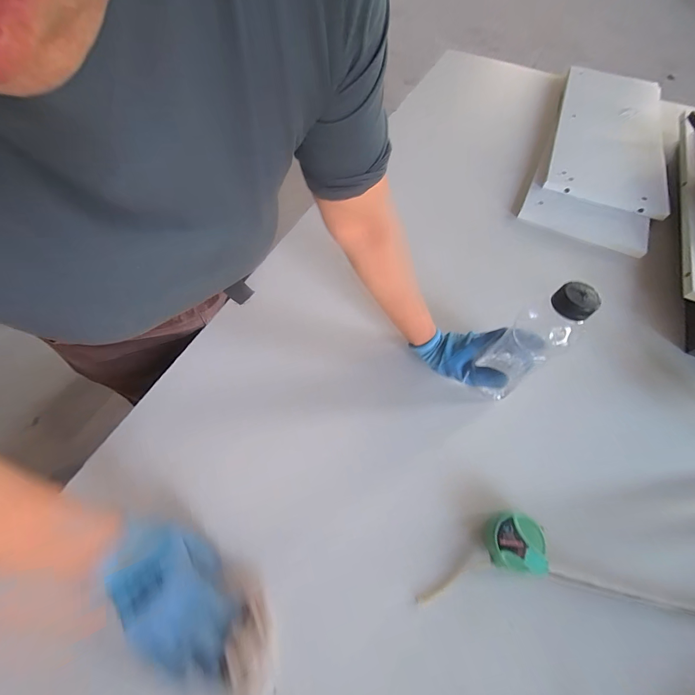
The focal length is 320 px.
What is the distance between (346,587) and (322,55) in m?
0.55

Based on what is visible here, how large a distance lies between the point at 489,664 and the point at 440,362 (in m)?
0.35

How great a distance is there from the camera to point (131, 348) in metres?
0.56

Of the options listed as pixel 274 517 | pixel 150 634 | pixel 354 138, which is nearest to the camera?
pixel 354 138

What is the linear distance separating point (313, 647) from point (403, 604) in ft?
0.39

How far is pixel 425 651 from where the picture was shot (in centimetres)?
37.6

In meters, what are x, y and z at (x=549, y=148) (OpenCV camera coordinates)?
(0.509, -0.499, 0.810)

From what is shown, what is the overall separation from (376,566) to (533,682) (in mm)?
195

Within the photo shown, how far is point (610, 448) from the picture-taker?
0.56 meters

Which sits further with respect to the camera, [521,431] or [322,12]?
[521,431]

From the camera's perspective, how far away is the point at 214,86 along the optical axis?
17.9 cm

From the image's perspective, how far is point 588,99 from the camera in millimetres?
965

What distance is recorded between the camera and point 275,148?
229 millimetres

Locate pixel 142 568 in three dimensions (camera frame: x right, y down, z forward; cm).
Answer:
(-21.3, 22.9, 33.4)

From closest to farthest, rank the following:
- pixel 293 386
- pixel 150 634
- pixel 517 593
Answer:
pixel 150 634 → pixel 517 593 → pixel 293 386

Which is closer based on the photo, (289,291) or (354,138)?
(354,138)

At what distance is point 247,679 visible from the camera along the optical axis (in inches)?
12.23

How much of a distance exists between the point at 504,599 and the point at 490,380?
0.864 feet

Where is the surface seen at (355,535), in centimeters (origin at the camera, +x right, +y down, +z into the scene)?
(1.2, 27.6, 47.4)

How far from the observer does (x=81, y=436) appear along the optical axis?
1.33m

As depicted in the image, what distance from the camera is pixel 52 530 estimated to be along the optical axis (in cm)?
33.5

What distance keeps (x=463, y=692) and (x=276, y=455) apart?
36.1cm

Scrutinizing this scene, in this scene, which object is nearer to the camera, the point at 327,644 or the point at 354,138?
the point at 354,138
